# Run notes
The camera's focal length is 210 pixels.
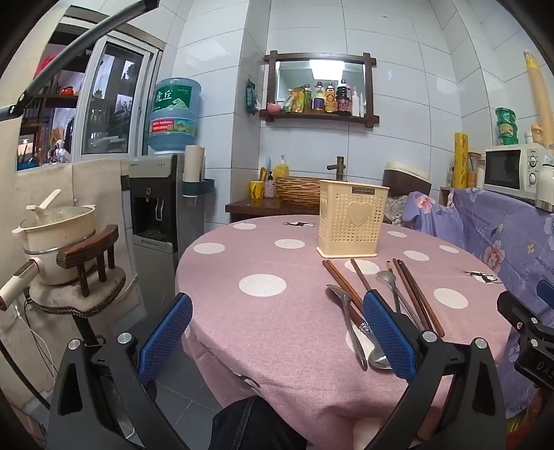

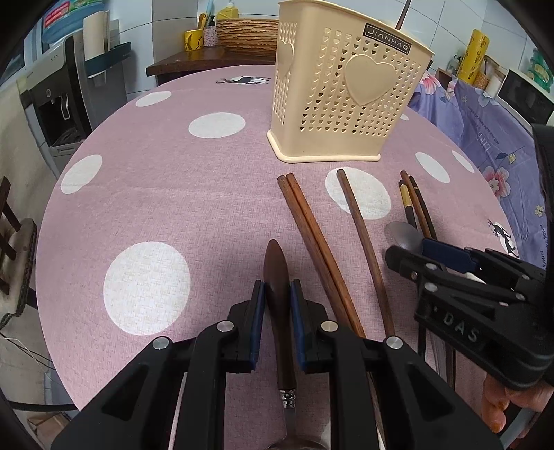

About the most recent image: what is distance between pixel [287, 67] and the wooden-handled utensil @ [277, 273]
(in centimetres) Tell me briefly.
Between pixel [287, 67] and the wooden-handled utensil @ [277, 273], the distance is 15.6 cm.
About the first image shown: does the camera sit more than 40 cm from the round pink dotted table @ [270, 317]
no
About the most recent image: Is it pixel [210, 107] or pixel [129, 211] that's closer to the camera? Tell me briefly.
Of pixel [210, 107] and pixel [129, 211], the shallower in depth is pixel [129, 211].
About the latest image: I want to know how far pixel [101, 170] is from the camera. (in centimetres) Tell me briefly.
The camera sees pixel [101, 170] at a depth of 17.1 cm.
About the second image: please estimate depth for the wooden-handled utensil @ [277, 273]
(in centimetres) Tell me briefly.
Relative to the camera, the wooden-handled utensil @ [277, 273] sits at a depth of 12.2 cm.
